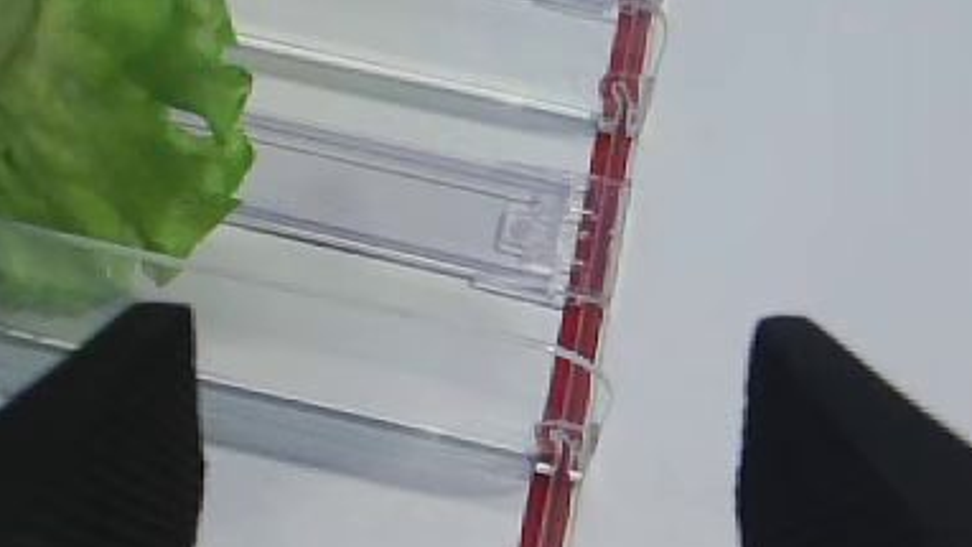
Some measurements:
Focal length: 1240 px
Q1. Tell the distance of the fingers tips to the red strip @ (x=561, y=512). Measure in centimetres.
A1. 18.4 cm

